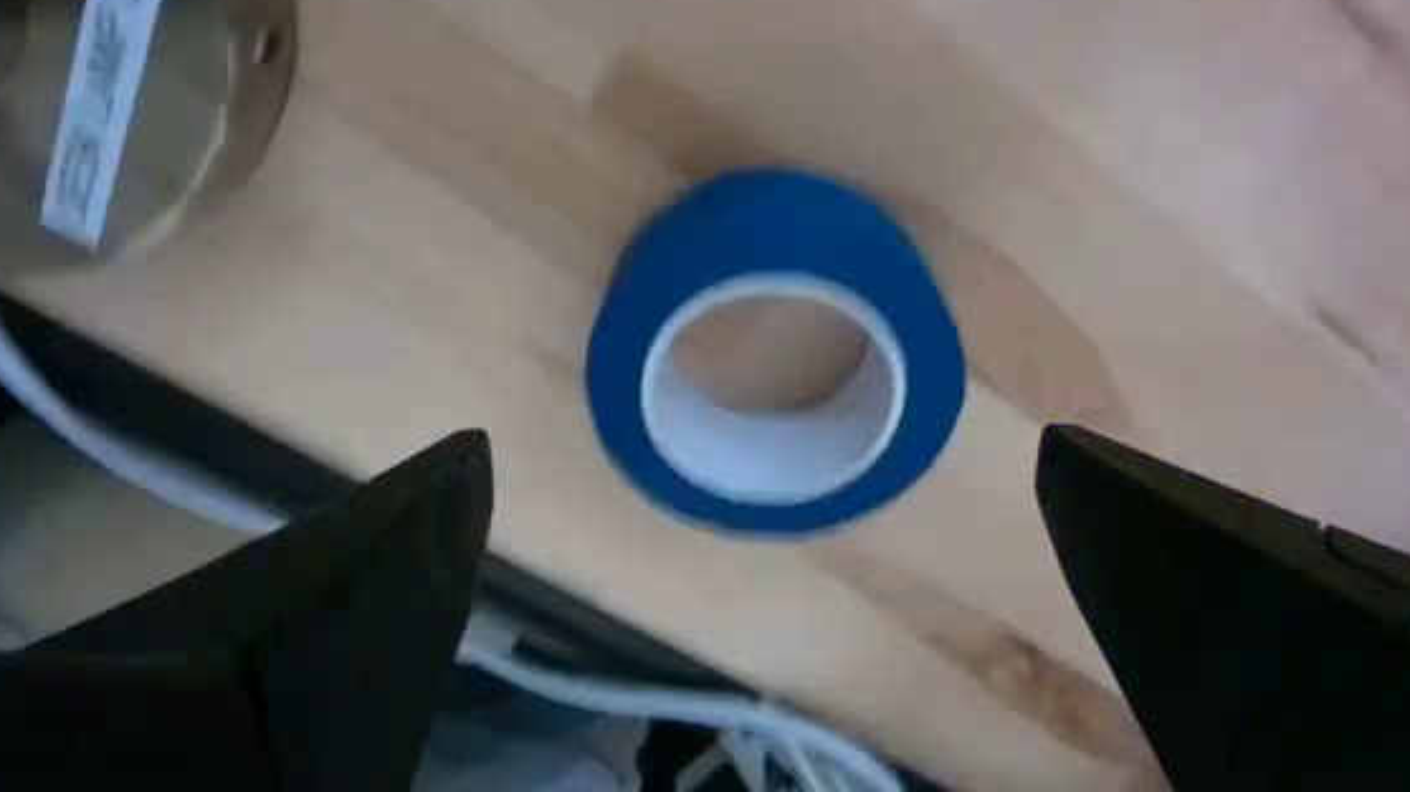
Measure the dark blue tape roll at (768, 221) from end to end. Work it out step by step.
Real size ≈ 6.2 cm
Edge pixels: (601, 440), (930, 275)
Size in pixels = √((930 − 601)² + (440 − 275)²) = 368 px
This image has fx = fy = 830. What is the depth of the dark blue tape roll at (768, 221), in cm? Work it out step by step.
Distance = focal length × real size ÷ size in pixels = 830 × 6.2 ÷ 368 = 14.0 cm
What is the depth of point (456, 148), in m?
0.14
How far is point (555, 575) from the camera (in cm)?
19.0
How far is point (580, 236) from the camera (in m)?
0.15
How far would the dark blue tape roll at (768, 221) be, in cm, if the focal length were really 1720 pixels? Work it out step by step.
Distance = focal length × real size ÷ size in pixels = 1720 × 6.2 ÷ 368 = 29.0 cm
